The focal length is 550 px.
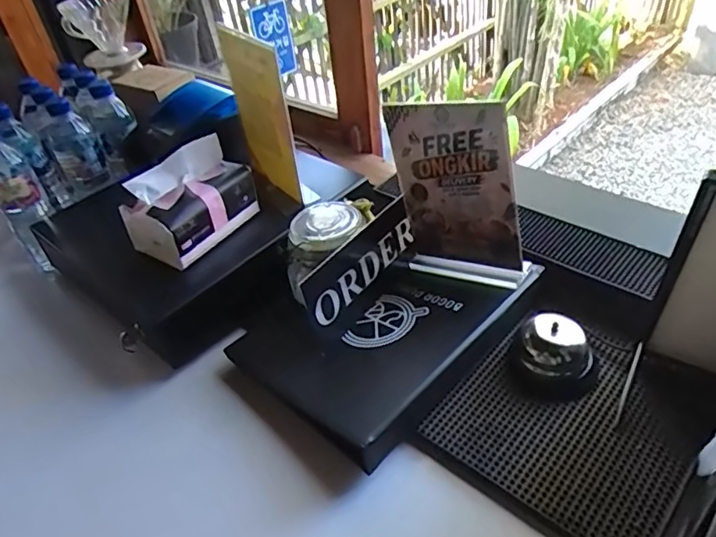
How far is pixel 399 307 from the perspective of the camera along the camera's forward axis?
66.4cm

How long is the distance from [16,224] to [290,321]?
0.474 meters

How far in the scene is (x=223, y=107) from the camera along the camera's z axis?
2.623ft

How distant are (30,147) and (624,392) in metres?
0.838

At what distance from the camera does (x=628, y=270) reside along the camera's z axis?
656 mm

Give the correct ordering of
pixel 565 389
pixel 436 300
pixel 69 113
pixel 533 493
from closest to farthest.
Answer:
pixel 533 493
pixel 565 389
pixel 436 300
pixel 69 113

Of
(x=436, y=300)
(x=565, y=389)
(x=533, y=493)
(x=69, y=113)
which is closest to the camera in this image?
(x=533, y=493)

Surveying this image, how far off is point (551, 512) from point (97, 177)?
75.3 cm

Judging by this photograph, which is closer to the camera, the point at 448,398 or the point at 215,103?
the point at 448,398

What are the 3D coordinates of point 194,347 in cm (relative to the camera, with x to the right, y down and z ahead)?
(-21.3, 10.3, 71.6)

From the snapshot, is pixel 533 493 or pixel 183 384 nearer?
pixel 533 493

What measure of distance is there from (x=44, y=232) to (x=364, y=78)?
0.539m

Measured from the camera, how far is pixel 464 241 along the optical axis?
0.695 metres

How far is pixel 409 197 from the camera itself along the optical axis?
683 mm

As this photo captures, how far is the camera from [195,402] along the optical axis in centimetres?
67.1

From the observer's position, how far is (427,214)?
686 millimetres

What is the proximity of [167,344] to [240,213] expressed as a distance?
18.9cm

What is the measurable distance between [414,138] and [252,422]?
392 millimetres

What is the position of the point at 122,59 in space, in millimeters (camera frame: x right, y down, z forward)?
(-391, -348, 915)

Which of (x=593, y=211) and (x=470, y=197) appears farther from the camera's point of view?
(x=593, y=211)

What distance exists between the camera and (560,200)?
0.790 meters

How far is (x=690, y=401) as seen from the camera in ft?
1.989

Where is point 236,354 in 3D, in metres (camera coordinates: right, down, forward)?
(-0.144, 0.102, 0.652)
